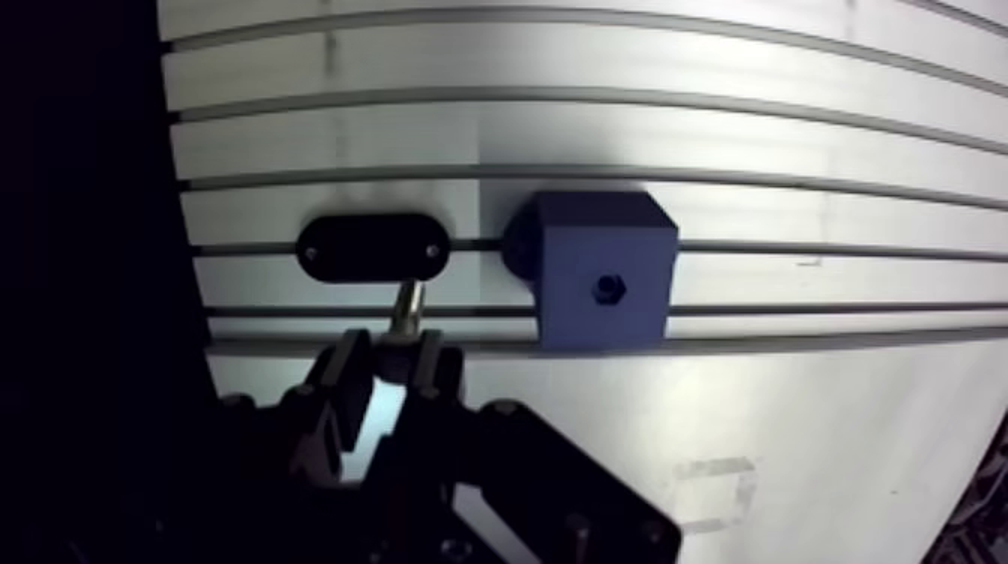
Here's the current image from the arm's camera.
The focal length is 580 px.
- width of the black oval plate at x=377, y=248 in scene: 42 mm.
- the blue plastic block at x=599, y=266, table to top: 68 mm.
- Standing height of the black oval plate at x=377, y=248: 18 mm.
